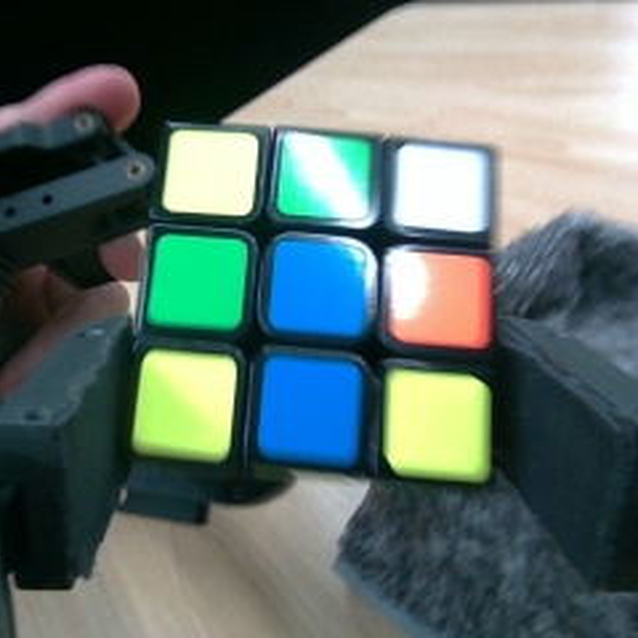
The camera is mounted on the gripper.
[INFO] the cube located at x=315, y=320 physical width (cm): 1.6
[INFO] the cube located at x=315, y=320 camera distance (cm): 8.6
